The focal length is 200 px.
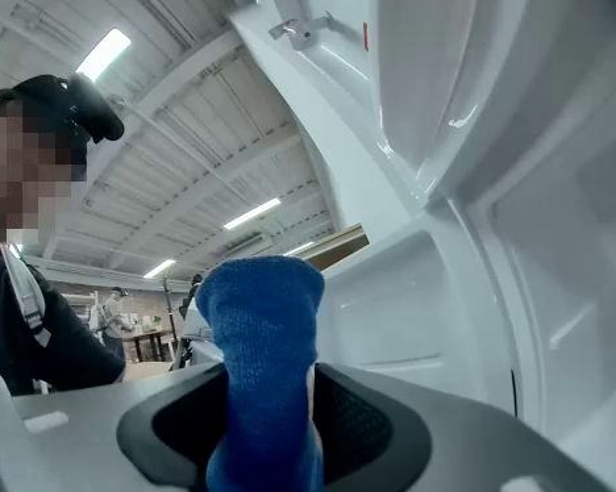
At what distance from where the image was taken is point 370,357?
307 mm

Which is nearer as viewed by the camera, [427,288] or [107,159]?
[427,288]

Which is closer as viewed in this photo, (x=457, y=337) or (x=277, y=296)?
(x=277, y=296)

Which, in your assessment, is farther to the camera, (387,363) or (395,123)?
(387,363)

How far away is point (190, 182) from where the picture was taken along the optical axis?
2847 mm

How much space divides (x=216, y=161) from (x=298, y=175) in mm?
1510

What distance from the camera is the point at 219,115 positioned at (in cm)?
215.3

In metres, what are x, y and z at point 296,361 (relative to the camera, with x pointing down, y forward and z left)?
(0.051, 0.080, 0.004)

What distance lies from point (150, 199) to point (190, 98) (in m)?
1.831

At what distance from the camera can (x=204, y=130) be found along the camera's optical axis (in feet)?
7.347

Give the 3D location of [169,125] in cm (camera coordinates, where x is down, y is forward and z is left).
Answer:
(-153.3, 191.4, 161.4)

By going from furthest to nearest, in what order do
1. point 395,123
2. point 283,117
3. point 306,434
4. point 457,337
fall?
point 283,117, point 457,337, point 395,123, point 306,434

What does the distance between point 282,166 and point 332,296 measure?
10.932 feet

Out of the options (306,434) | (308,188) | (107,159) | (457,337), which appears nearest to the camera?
(306,434)

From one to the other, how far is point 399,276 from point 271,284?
230 millimetres

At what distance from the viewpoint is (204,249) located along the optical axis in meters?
4.230

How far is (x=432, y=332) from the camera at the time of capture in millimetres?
233

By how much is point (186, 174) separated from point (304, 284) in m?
3.374

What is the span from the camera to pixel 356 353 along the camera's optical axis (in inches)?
12.95

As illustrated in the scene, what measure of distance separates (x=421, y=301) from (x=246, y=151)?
3156mm

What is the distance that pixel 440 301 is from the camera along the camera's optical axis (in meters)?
0.226

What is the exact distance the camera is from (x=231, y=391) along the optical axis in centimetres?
7.1

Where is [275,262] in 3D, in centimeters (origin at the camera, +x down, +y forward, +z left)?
(0.8, 9.5, 1.6)
